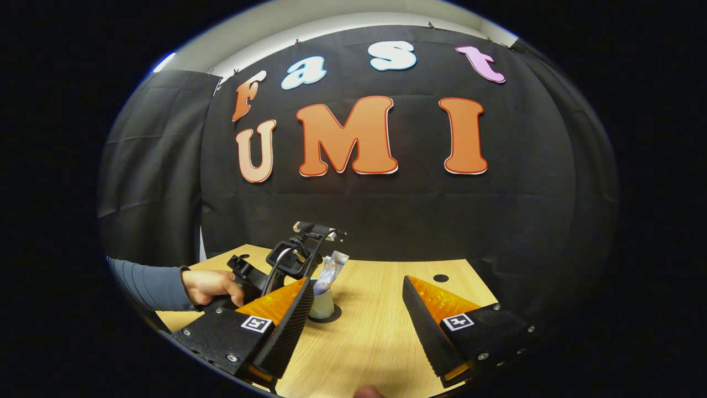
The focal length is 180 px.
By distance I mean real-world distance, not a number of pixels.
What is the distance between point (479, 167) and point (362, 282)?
57.2 cm

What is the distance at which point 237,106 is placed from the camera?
717 mm

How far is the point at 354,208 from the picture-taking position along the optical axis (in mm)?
626

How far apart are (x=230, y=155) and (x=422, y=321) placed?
42.39 inches

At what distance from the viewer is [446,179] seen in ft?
1.665

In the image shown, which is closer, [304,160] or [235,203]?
[304,160]

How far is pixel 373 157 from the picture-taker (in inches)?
21.54

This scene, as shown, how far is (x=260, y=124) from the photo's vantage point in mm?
670

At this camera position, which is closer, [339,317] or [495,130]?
[339,317]

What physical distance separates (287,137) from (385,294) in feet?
2.384

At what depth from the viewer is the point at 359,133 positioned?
0.539 m

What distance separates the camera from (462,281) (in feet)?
1.424

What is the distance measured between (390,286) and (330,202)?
393mm

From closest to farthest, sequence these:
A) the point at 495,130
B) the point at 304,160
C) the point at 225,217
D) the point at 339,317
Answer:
the point at 339,317, the point at 495,130, the point at 304,160, the point at 225,217

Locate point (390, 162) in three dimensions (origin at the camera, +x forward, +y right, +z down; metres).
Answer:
(0.537, 0.112, -0.148)

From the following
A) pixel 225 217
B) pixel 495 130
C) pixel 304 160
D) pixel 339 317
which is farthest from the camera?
pixel 225 217

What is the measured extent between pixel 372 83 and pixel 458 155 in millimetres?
406

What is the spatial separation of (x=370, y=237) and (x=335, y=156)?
13.95 inches

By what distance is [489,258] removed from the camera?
0.522m

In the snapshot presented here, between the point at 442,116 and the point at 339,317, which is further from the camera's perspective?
the point at 442,116

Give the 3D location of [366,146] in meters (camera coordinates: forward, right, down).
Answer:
(0.545, 0.038, -0.208)

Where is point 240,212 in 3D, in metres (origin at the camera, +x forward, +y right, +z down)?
(0.827, -0.627, 0.056)

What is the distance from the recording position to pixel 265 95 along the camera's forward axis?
643mm
